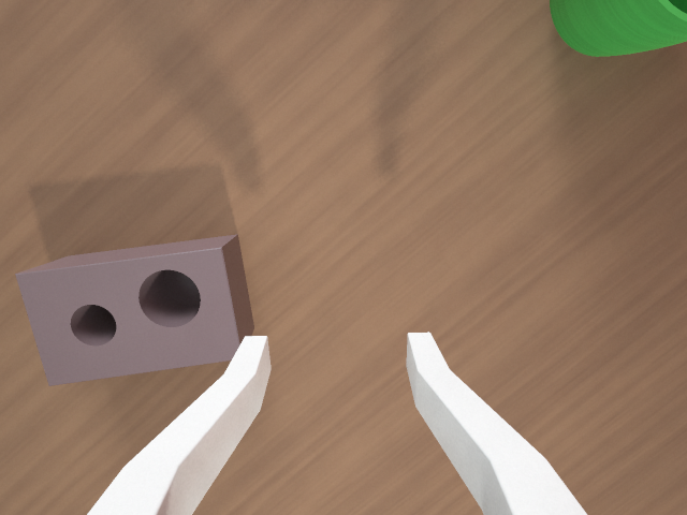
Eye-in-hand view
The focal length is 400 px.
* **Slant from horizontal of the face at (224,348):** 0°
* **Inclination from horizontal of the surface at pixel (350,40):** 0°
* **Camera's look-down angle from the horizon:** 78°
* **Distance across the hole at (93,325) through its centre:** 2.0 cm
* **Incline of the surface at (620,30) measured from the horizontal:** 86°
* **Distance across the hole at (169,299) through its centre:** 2.7 cm
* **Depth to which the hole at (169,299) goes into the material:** 3.1 cm
